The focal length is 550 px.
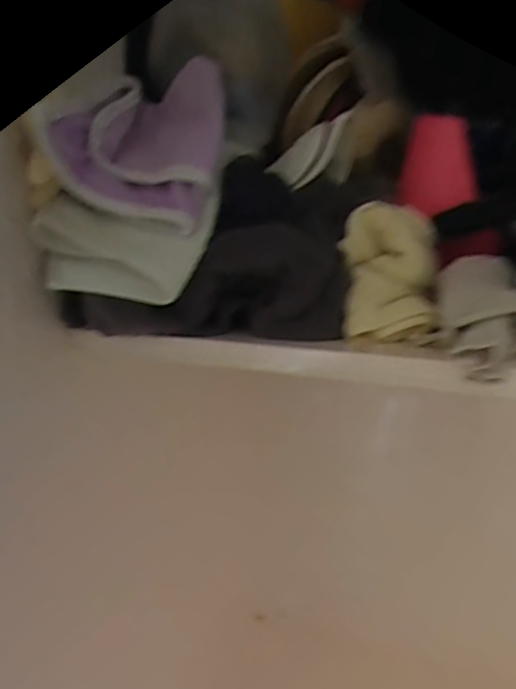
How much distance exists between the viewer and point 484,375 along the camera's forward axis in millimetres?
341

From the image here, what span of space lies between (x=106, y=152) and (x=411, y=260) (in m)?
0.28

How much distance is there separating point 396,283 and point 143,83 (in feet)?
1.03

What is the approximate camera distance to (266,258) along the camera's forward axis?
1.479 ft

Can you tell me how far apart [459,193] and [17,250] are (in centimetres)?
40.1

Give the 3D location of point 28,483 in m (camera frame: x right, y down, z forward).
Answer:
(-0.238, 0.144, 0.574)

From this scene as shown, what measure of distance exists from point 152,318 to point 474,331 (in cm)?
23.7

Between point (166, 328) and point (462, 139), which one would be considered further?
point (462, 139)

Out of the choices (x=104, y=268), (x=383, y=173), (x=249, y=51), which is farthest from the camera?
(x=383, y=173)

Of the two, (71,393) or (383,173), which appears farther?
(383,173)

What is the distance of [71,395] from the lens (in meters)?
0.49

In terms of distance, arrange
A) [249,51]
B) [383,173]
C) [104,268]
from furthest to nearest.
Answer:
[383,173], [249,51], [104,268]

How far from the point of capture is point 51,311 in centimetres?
44.8

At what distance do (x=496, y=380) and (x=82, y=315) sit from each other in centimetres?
30.8

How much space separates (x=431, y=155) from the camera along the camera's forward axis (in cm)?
50.2

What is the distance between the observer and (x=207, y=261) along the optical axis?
427mm

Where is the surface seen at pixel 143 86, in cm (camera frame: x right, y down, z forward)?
(-11.0, -24.8, 53.3)

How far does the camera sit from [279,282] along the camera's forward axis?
0.46 meters

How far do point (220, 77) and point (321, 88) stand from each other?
113mm

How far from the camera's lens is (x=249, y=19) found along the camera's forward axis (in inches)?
18.72

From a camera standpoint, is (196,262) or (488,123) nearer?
(196,262)

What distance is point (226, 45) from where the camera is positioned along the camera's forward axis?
45.7 cm

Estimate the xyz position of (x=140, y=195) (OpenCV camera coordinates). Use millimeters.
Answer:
(-95, -120, 444)
